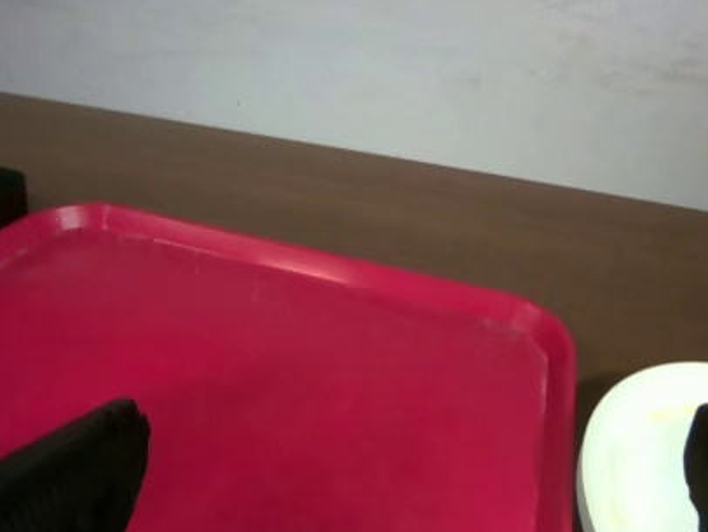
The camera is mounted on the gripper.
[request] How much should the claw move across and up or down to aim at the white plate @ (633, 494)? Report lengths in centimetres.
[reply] 10.5cm right and 15.8cm down.
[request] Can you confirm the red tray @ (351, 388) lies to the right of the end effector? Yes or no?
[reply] No.
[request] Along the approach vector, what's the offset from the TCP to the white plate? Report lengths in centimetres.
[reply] 12.0cm.
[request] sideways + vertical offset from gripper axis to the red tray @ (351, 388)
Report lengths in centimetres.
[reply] 3.7cm left and 15.1cm down.
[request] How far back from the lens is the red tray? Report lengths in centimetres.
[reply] 32.6cm.
